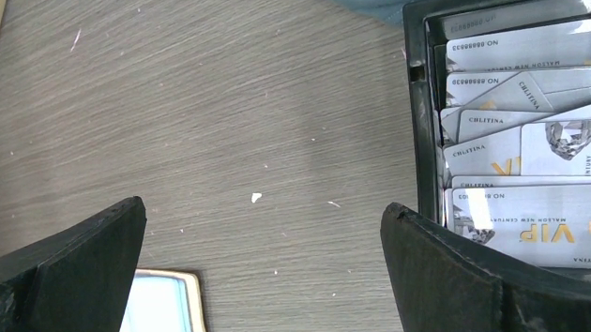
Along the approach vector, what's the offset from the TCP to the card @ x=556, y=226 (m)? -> 0.038 metres.
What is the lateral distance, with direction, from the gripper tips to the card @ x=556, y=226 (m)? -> Right: 0.169 metres.
